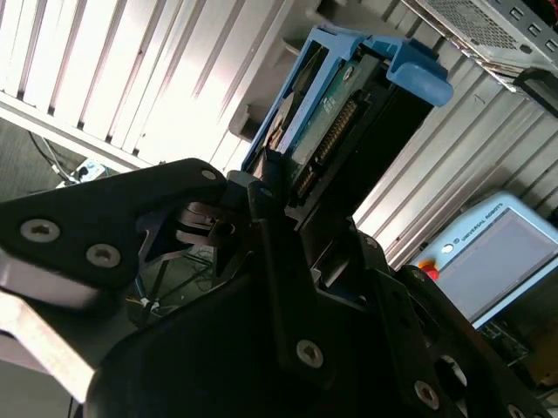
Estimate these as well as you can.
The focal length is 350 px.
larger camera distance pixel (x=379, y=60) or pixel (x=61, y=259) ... pixel (x=379, y=60)
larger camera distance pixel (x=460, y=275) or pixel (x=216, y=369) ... pixel (x=460, y=275)
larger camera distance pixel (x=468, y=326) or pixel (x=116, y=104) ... pixel (x=116, y=104)
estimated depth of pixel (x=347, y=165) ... 12 cm
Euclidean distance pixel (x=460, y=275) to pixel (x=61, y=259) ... 65 cm
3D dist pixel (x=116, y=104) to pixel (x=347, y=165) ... 45 cm
